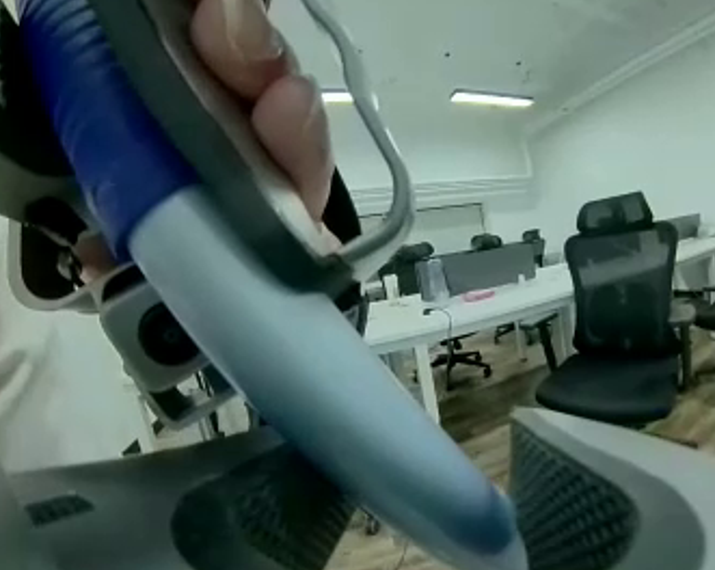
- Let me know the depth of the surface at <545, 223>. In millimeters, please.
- 5024 mm
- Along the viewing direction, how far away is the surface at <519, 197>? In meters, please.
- 5.229 m
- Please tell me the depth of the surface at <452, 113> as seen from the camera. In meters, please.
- 4.758 m
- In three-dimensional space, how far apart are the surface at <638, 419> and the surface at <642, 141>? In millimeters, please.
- 4007 mm
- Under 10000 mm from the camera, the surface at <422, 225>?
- yes
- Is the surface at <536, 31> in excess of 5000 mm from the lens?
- no
